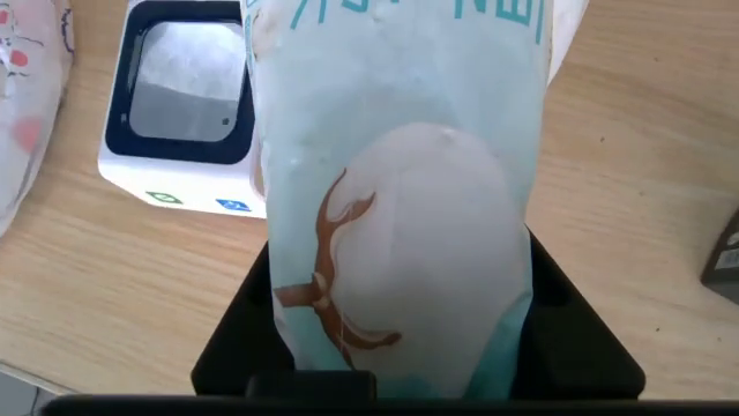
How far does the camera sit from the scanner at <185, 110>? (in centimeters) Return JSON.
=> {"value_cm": 20.4}
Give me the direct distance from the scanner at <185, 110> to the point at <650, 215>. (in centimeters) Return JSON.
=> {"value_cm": 26.8}
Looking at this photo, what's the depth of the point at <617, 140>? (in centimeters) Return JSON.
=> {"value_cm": 22.4}
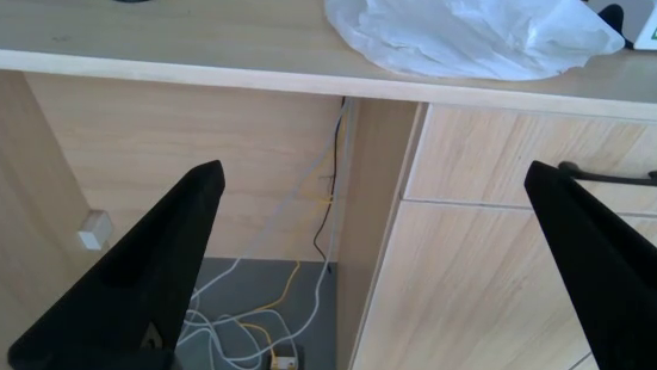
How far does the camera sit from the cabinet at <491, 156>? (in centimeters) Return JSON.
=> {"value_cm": 38.7}
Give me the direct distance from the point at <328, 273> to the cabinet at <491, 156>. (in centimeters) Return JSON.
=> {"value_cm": 90.0}
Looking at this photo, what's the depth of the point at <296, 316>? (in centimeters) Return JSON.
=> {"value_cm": 113.8}
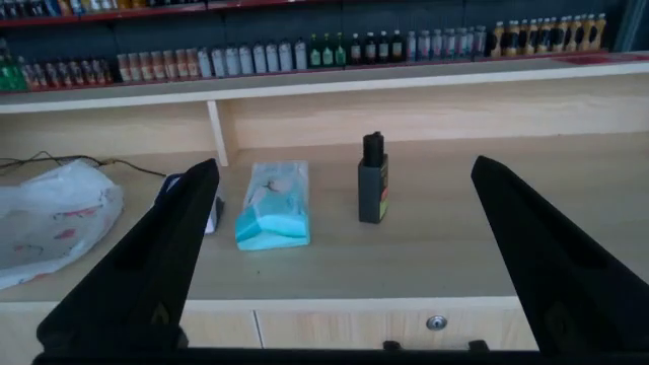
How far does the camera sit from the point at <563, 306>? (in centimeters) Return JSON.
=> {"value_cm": 7.6}
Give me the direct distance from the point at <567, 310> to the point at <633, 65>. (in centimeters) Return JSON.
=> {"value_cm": 75.7}
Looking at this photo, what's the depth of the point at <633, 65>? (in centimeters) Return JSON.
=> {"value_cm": 58.9}
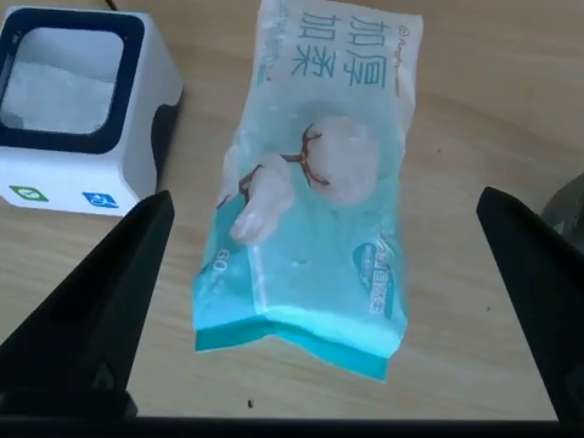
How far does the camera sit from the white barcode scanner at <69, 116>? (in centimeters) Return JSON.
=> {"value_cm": 22.7}
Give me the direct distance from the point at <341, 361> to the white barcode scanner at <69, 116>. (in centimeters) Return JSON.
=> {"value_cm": 20.0}
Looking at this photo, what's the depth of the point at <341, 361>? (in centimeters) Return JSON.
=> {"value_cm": 19.2}
